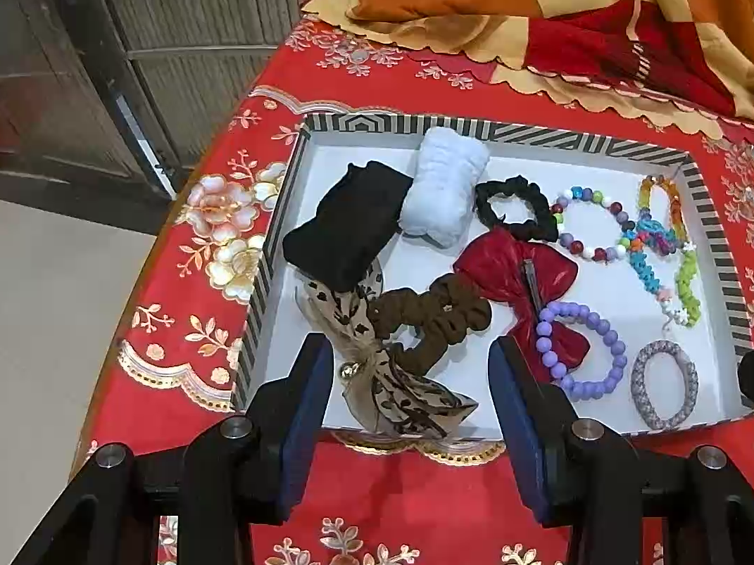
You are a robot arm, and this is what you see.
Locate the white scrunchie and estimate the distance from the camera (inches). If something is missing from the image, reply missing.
column 445, row 186, 11.1 in

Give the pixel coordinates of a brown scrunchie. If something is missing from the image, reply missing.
column 432, row 312

